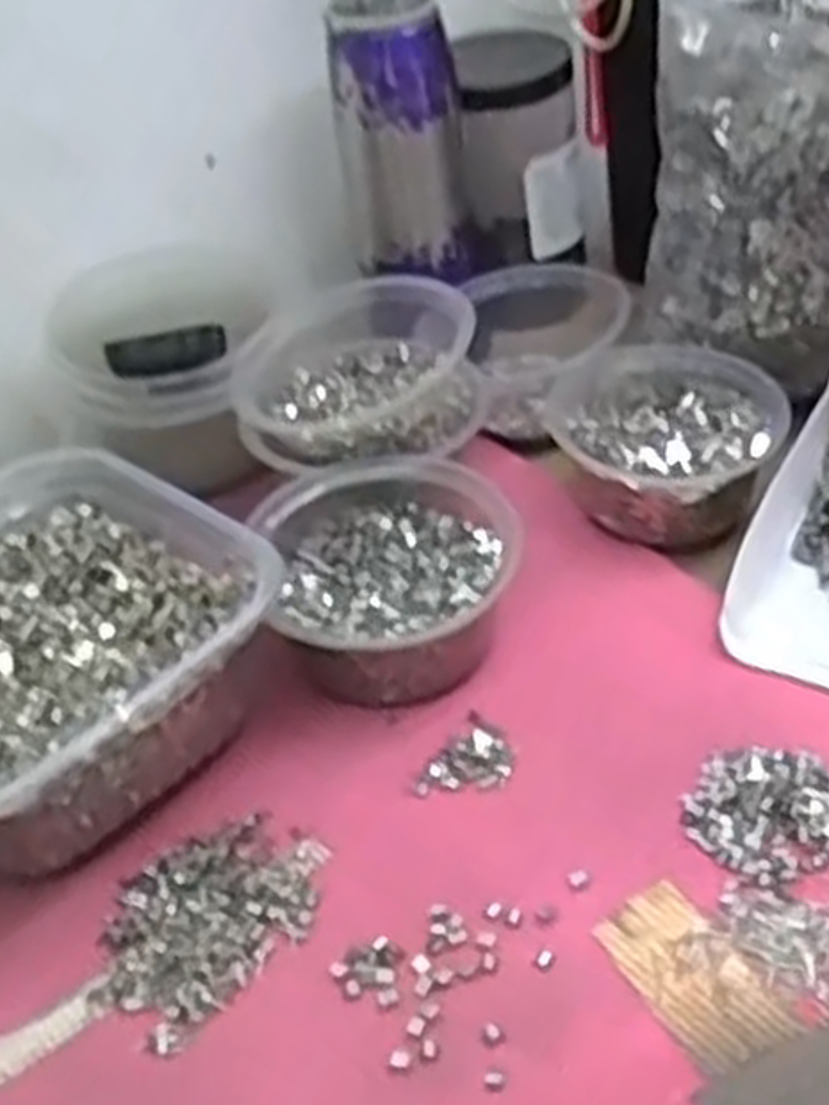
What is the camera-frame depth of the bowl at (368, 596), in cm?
59.7
